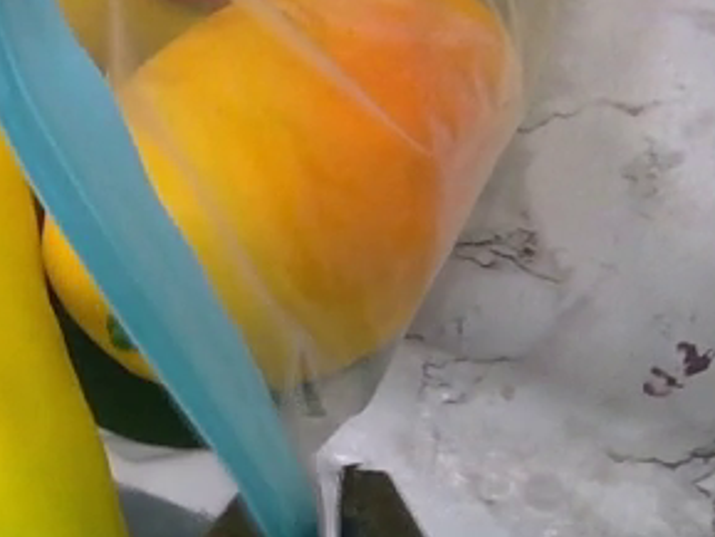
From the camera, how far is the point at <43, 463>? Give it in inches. 4.8 inches
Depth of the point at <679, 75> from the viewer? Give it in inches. 10.7 inches
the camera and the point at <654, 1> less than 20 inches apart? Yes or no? yes
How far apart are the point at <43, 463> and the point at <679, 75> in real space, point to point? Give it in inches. 8.3 inches
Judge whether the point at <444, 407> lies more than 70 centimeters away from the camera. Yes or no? no
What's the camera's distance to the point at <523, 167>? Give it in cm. 28.9 centimeters
